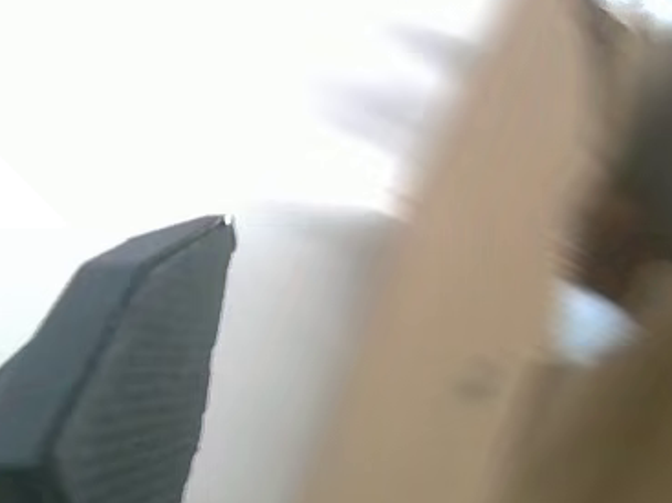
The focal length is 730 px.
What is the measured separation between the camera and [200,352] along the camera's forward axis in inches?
3.57

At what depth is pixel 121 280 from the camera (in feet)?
0.249

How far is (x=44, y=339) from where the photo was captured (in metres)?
0.070

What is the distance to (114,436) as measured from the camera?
0.068 metres

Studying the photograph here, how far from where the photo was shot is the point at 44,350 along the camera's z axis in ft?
0.225

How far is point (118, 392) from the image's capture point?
6.9cm

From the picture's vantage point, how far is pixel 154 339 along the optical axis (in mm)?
76

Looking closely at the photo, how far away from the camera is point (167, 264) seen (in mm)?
82

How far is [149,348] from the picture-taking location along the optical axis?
0.075 meters
